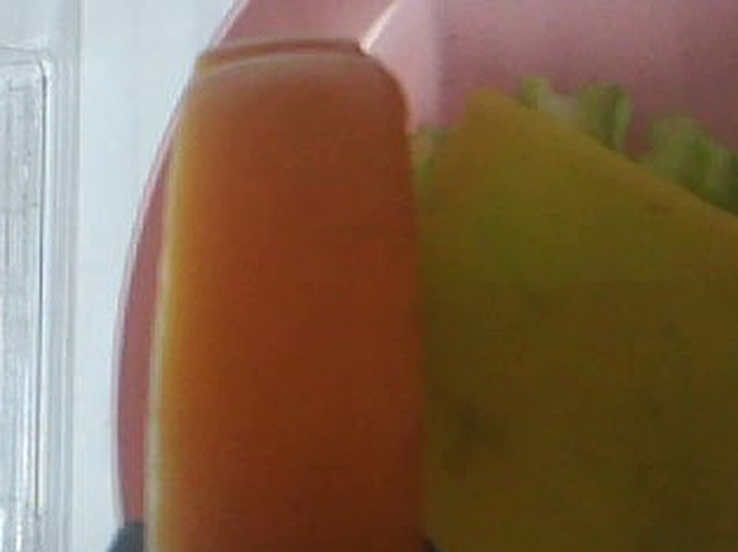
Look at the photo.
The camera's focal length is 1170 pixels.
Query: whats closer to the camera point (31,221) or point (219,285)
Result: Point (219,285).
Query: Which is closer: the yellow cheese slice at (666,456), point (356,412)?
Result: Point (356,412).
